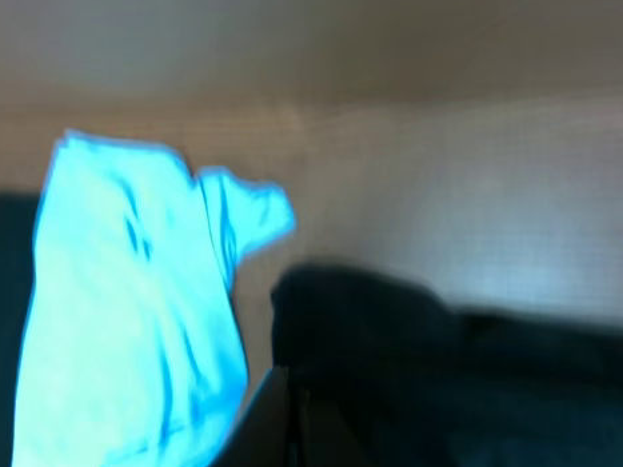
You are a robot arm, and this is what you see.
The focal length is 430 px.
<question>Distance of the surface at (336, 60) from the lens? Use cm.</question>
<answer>About 30.4 centimeters</answer>
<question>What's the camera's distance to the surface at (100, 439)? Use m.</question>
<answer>About 0.329 meters</answer>
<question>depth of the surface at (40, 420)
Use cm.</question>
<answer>About 34.5 centimeters</answer>
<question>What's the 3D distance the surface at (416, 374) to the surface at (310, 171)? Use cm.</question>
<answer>About 17.8 centimeters</answer>
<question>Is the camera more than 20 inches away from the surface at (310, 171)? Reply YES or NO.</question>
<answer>NO</answer>
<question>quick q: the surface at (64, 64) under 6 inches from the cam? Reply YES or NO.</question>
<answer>NO</answer>
